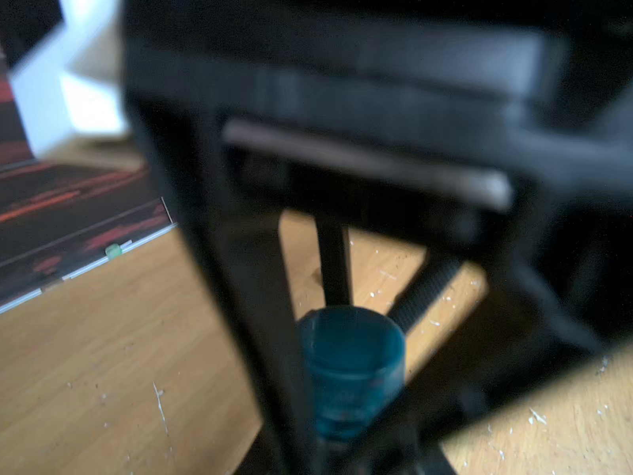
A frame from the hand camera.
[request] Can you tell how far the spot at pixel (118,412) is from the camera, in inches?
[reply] 10.2 inches from the camera.
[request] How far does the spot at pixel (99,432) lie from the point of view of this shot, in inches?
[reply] Maybe 9.7 inches.
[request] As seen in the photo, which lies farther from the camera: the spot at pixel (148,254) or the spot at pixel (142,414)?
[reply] The spot at pixel (148,254) lies farther out.
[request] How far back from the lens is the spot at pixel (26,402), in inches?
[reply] Maybe 11.0 inches.
